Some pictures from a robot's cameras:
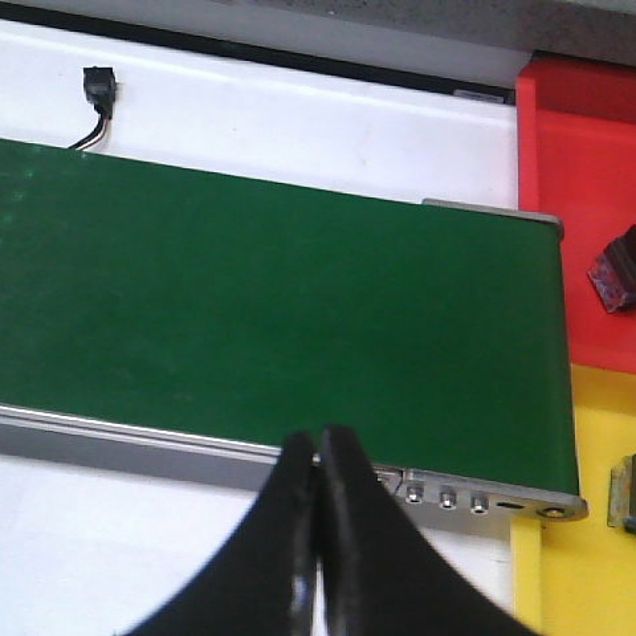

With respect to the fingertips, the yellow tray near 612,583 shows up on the right side of the frame.
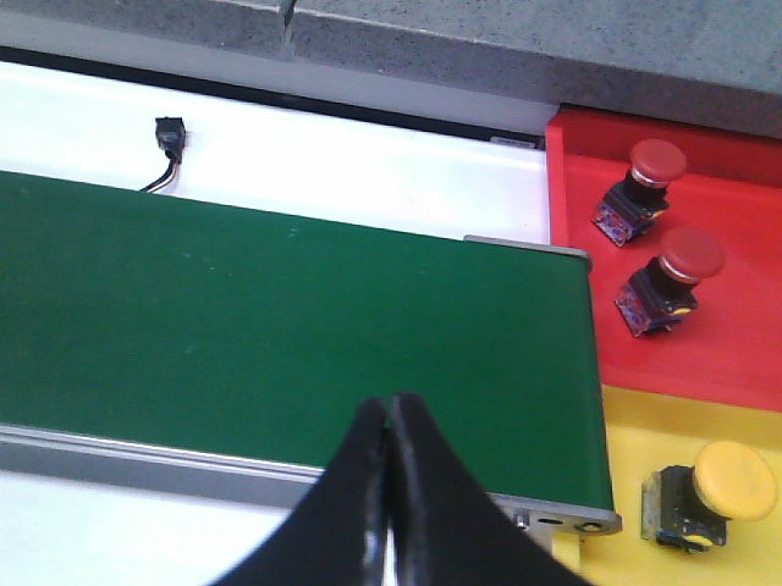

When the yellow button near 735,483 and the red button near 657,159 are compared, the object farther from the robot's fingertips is the red button.
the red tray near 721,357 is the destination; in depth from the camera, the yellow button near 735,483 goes farther
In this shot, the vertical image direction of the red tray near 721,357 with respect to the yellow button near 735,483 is up.
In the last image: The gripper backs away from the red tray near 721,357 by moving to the left.
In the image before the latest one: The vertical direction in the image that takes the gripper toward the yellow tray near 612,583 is down.
